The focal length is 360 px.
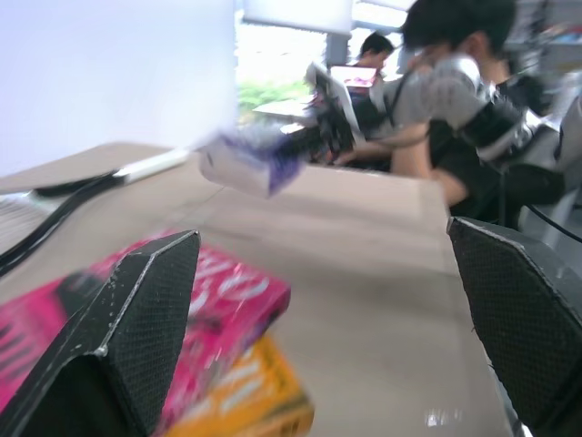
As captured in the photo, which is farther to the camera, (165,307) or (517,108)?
(517,108)

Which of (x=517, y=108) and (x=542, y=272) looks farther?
(x=517, y=108)

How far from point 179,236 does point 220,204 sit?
1.477ft

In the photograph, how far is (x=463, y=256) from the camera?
9.1 cm

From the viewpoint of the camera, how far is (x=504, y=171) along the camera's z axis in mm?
391

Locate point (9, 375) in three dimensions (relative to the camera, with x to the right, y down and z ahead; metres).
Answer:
(-0.171, 0.094, 0.213)

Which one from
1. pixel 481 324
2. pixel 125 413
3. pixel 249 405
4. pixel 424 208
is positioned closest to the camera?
pixel 125 413

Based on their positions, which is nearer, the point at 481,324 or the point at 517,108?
the point at 481,324

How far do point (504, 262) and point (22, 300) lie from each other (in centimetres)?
32.5

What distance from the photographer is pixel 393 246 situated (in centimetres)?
43.9

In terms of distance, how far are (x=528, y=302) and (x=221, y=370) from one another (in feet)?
0.697

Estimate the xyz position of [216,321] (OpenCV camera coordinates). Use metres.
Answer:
(-0.055, 0.075, 0.262)

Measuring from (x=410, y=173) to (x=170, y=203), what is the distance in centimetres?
52.7

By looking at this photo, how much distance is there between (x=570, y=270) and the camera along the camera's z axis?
0.066m

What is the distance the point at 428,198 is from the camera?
59.8cm

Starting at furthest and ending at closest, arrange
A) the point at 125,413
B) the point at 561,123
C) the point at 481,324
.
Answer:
the point at 561,123 → the point at 481,324 → the point at 125,413

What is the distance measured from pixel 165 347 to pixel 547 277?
7.6 cm

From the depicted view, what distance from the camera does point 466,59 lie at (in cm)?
35.4

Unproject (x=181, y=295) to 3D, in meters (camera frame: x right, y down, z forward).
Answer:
(-0.027, 0.018, 0.086)

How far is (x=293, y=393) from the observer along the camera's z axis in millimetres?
233

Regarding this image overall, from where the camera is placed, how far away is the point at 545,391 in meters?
0.063

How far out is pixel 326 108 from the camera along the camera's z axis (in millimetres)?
403
